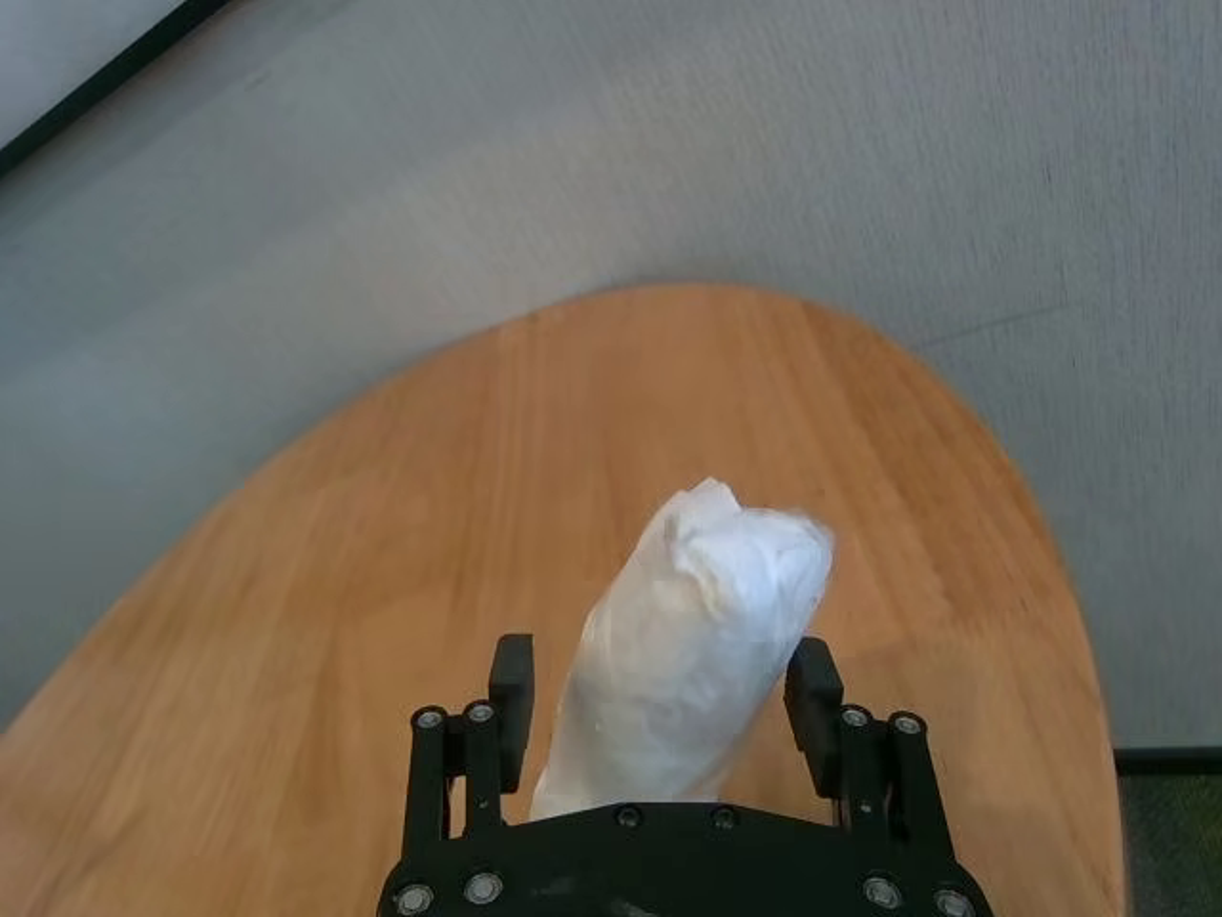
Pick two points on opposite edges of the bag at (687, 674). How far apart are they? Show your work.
Real span ≈ 3.6 cm
Edge pixels: (587, 619), (754, 712)
Span in pixels = sqrt((754 - 587)^2 + (712 - 619)^2) = 191 px
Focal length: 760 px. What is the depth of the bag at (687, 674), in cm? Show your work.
Distance = focal length * real span / span in pixels = 760 * 3.6 / 191 = 14.3 cm
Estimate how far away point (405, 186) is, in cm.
47.9
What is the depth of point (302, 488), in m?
0.52
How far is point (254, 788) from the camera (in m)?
0.33
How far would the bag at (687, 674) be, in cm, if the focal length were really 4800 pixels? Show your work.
Distance = focal length * real span / span in pixels = 4800 * 3.6 / 191 = 90.5 cm
